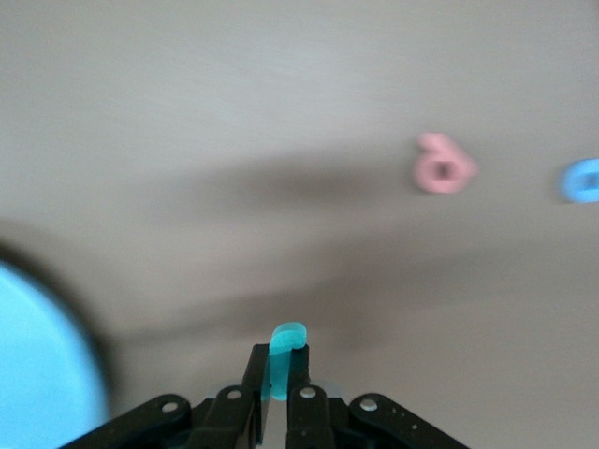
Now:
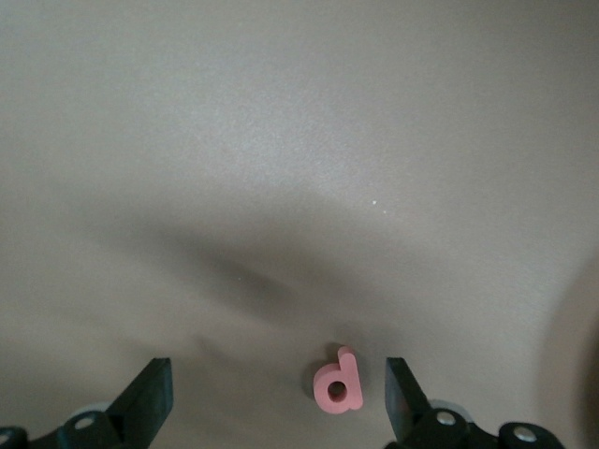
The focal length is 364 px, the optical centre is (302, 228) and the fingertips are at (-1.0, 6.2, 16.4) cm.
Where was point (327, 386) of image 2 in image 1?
[435, 171]
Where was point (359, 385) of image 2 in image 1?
[463, 155]
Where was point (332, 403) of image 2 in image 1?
[446, 182]
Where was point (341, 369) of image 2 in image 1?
[437, 150]
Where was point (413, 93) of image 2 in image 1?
out of view
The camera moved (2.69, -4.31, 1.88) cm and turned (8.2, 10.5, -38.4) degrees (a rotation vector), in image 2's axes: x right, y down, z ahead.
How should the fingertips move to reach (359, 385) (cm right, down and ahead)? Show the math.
Match in image 1: (463, 155)
Lens distortion: small
Corrected for the turn = (463, 155) rotated by (-8.2, -10.5, 38.4) degrees = (386, 295)
Disparity in y = 295 − 385 = -90 px
Pixels from centre = 295 − 228 = 67 px
Depth = (focal length × move down − pixels from centre × move ahead) / disparity = (364 × (-4.31) − 67 × 1.88) / (-90) = (-1568.84 − 125.96) / (-90) = -1694.8 / (-90) = 18.8 cm
Right of the camera = (x − centre x) × depth / focal length = (359 − 302) × 18.8 / 364 = 2.9 cm
Down from the camera = (y − centre y) × depth / focal length = (385 − 228) × 18.8 / 364 = 8.1 cm
Offset = (right, down, depth) − fingertips = (2.9, 8.1, 18.8) − (-1.0, 6.2, 16.4) = (3.9, 1.9, 2.4) cm
Between the fingers? no
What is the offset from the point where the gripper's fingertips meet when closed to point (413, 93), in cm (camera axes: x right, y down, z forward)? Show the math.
Match in image 1: out of view, so can't triangulate
Estimated depth ≈ 18.1 cm
Right of the camera = (x − centre x) × depth / focal length = (413 − 302) × 18.1 / 364 = 5.5 cm
Down from the camera = (y − centre y) × depth / focal length = (93 − 228) × 18.1 / 364 = -6.7 cm
Offset = (right, down, depth) − fingertips = (5.5, -6.7, 18.1) − (-1.0, 6.2, 16.4) = (6.5, -12.9, 1.7) cm
Between the fingers? no
